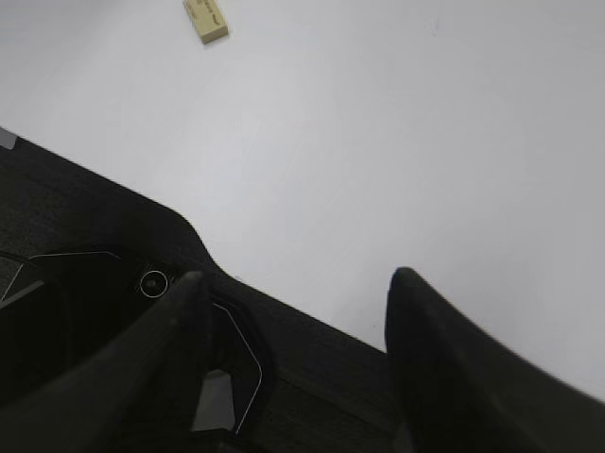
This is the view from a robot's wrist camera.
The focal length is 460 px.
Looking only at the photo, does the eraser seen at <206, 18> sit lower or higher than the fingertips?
The eraser seen at <206, 18> is higher in the photo.
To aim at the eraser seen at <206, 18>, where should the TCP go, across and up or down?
Just 6.2cm to the left and 5.9cm up.
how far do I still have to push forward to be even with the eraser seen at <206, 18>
The eraser seen at <206, 18> is 26.5cm ahead.
